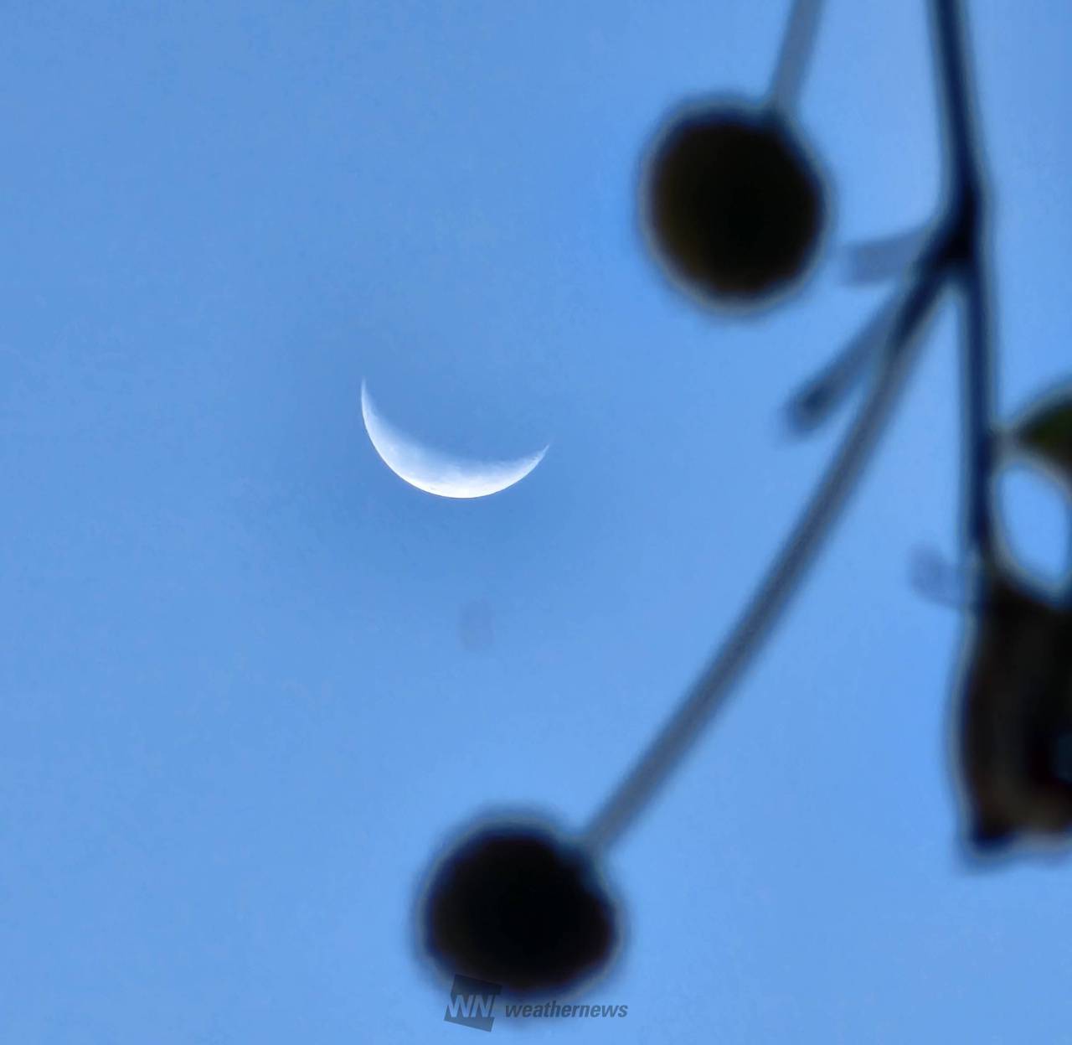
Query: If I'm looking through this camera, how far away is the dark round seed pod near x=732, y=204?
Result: About 11.4 centimetres.
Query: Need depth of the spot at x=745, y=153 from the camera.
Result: About 11.6 centimetres.
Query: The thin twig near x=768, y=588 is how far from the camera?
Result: About 9.5 centimetres.
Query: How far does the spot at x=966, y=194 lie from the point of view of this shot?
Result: About 9.7 centimetres.
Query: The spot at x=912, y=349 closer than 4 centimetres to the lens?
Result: Nope.
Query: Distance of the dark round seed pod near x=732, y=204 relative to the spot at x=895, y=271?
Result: About 1.9 centimetres.
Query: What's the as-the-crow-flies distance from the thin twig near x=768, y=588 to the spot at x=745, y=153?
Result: About 3.3 centimetres.
